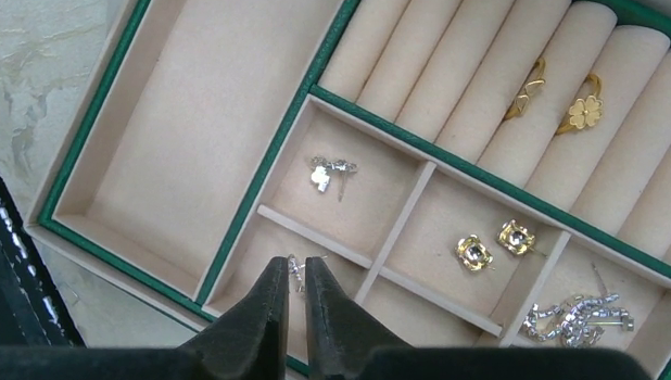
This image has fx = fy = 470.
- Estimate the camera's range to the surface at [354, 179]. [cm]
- Around 17.3 centimeters
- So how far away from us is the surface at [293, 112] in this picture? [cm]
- Around 15.7 centimeters
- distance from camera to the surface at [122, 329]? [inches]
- Around 8.8 inches
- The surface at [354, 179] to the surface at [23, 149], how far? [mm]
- Around 171 millimeters
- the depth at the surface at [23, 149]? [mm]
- Around 225 millimeters
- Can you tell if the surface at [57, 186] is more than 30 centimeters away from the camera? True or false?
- False
